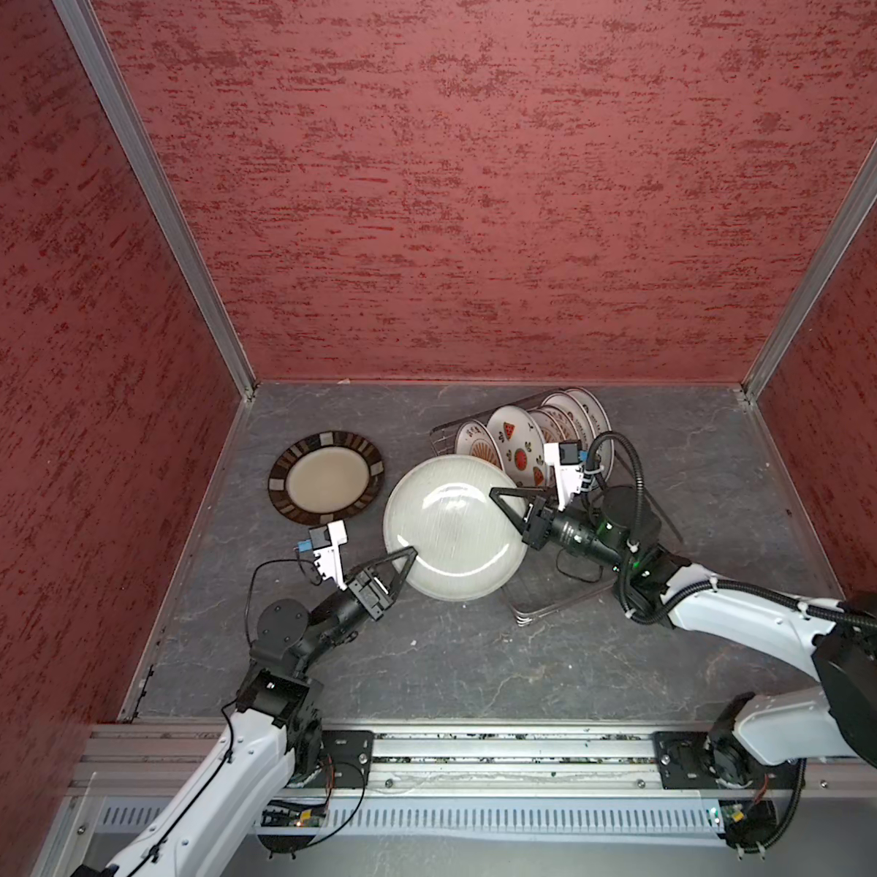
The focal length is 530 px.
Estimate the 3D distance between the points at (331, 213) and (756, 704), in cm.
99.9
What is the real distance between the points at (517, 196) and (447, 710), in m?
0.849
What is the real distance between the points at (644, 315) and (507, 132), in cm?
47.8
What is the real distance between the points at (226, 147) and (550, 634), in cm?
97.0
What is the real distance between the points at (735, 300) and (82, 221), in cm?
116.4
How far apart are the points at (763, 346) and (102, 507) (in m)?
1.317
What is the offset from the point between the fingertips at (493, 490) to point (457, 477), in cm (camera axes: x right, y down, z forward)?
-5.2, -1.8, -0.3
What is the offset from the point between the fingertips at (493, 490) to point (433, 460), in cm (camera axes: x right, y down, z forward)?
-8.6, -4.4, -1.5
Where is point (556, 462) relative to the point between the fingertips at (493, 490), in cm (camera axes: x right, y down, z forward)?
8.2, -4.2, -5.9
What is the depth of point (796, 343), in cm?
113.8
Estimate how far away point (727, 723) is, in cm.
66.0
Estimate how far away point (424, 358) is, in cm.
123.0
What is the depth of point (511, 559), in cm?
74.3
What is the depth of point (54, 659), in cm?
70.1
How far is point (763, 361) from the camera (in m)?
1.209
